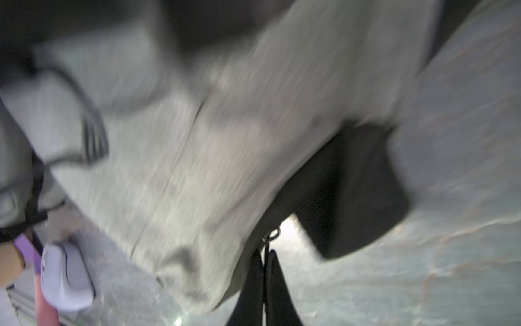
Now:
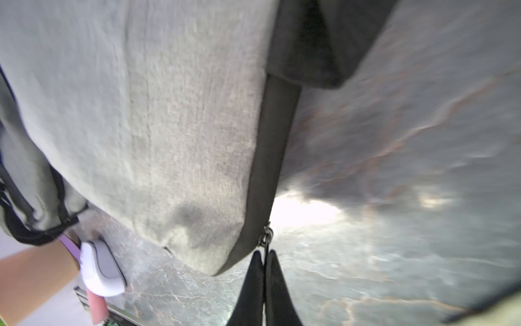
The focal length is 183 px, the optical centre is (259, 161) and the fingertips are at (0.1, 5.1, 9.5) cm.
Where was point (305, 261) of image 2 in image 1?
[344, 311]
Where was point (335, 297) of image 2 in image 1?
out of view
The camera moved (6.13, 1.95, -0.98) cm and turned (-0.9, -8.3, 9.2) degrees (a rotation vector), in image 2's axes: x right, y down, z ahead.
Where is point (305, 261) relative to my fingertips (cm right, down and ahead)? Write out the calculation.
In image 1: (344, 311)
Lens distortion: small
Corrected for the turn = (344, 311) rotated by (0.9, 8.3, -9.2) degrees = (403, 301)
Parallax in x = 403 − 305 = 98 px
Pixels from centre = 403 − 259 = 144 px
Depth = (focal length × move right − pixels from centre × move ahead) ÷ parallax = (183 × 6.13 − 144 × (-0.98)) ÷ 98 = (1121.79 − (-141.12)) ÷ 98 = 1262.91 ÷ 98 = 12.9 cm
Right of the camera ≈ 3.3 cm
Down from the camera ≈ 6.6 cm
From the fingertips = (right, down, depth) − fingertips = (3.3, 6.6, 12.9) − (0.1, 5.1, 9.5) = (3.2, 1.5, 3.4) cm
Would closing now pinch that exact spot? no
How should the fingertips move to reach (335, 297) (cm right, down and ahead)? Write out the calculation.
In image 1: out of view, so can't triangulate
Depth by eye ≈ 12.9 cm
Right of the camera ≈ 5.4 cm
Down from the camera ≈ 9.0 cm
From the fingertips = (right, down, depth) − fingertips = (5.4, 9.0, 12.9) − (0.1, 5.1, 9.5) = (5.3, 3.9, 3.4) cm
Would closing now pinch that exact spot? no
